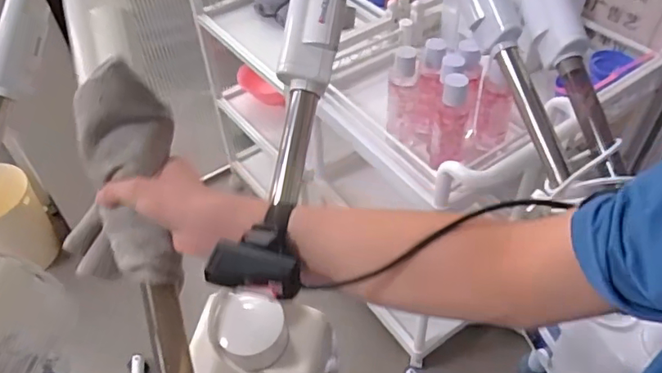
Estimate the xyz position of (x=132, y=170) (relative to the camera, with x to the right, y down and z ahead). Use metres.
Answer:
(-0.183, -0.015, 0.497)

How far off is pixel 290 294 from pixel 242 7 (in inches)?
49.33

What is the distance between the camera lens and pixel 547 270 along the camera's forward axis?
360 mm

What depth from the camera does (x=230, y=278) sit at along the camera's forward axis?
41.3 cm

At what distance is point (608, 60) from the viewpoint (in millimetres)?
1182

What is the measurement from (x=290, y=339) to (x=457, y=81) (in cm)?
59.2

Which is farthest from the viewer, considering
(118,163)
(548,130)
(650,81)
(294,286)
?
(650,81)

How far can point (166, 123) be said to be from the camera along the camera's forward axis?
0.517 meters

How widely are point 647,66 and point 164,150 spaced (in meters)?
1.065

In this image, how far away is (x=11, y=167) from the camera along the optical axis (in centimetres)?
162.1

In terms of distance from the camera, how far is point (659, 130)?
3.942ft

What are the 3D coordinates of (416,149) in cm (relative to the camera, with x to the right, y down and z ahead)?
(18.6, -8.1, 116.0)

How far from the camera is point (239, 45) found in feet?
4.736

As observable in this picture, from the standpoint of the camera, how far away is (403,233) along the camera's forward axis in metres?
0.409

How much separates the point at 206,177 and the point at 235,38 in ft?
2.233

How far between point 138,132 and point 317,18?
233 mm

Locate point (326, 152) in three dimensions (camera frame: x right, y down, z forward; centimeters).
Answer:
(-1.4, -9.5, 149.7)

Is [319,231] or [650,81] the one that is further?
[650,81]

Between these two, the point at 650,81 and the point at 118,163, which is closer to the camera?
the point at 118,163

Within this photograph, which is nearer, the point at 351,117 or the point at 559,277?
the point at 559,277

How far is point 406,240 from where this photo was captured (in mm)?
403

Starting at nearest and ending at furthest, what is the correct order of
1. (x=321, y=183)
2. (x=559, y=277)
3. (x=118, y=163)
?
(x=559, y=277) → (x=118, y=163) → (x=321, y=183)

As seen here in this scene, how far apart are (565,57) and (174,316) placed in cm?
54.7
